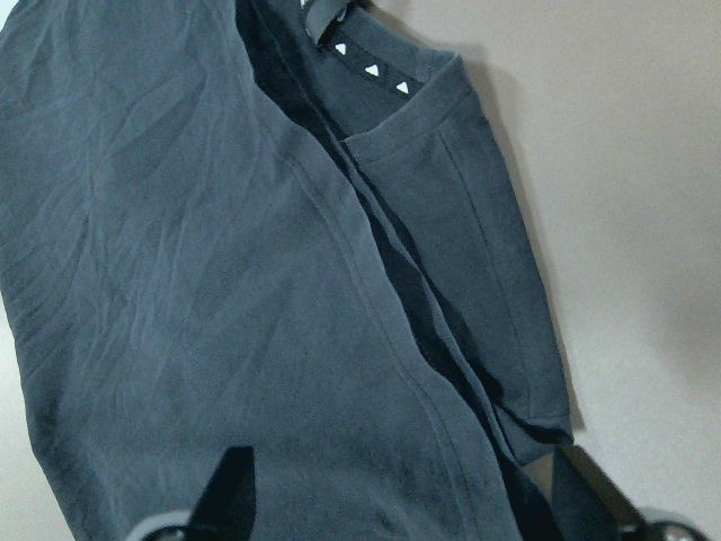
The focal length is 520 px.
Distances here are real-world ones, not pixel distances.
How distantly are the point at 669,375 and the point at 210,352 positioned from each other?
230mm

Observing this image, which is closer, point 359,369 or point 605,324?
point 605,324

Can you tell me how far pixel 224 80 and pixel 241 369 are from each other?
0.161 metres

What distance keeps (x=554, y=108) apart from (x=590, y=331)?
0.289 ft

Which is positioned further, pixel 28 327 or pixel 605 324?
pixel 28 327

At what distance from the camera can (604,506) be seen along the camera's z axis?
10.9 cm

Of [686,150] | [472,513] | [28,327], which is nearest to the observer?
[686,150]

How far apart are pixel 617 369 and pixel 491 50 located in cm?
13.8

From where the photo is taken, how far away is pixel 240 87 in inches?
10.96

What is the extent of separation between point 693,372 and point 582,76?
116 mm

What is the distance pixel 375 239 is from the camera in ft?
0.788

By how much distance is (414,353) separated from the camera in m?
0.219

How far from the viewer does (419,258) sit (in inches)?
9.25

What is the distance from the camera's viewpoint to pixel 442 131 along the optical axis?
21.7cm

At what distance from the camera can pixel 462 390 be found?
219 millimetres

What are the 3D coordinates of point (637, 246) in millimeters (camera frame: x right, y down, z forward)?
(101, -8, 190)

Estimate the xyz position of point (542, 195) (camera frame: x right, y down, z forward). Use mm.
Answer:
(72, -29, 208)

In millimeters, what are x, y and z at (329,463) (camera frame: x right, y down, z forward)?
(-16, 96, 256)

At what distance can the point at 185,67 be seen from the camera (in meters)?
0.312

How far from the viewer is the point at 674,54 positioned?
18.2 cm

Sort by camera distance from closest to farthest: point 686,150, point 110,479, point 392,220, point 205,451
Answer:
point 686,150, point 392,220, point 205,451, point 110,479

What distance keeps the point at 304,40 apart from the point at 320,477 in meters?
0.222
